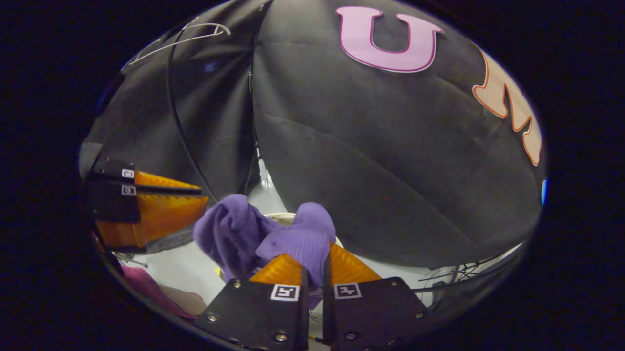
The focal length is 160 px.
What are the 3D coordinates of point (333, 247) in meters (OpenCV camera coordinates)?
(0.017, 0.067, 0.121)

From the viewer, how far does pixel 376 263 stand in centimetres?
82.4

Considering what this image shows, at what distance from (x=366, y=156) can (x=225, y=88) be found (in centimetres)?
65.1

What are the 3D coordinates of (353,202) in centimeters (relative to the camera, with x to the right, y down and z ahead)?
(16.7, 10.8, 63.0)

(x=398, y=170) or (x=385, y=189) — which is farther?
(x=385, y=189)

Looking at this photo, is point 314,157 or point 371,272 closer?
point 371,272

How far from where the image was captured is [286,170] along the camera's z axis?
789 millimetres

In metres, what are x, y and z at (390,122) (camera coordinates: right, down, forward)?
(0.206, -0.173, 0.351)

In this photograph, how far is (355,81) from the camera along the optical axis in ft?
1.089

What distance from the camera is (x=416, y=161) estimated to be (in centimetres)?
36.4

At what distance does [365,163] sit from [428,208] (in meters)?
0.280

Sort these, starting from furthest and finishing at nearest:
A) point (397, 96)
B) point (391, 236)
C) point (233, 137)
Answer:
point (233, 137), point (391, 236), point (397, 96)

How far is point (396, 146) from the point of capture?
38.1 centimetres

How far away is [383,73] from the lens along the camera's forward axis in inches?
10.79

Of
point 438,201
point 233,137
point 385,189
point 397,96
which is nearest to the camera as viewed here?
point 397,96

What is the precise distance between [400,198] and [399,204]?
0.100ft

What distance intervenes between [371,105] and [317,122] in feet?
0.666

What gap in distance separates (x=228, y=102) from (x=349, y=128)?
0.539 m

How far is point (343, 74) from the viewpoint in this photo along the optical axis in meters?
0.336

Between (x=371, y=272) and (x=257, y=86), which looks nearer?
(x=371, y=272)

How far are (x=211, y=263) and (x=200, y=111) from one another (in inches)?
40.46

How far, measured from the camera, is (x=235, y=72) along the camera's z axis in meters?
0.449

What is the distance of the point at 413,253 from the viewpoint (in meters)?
0.564
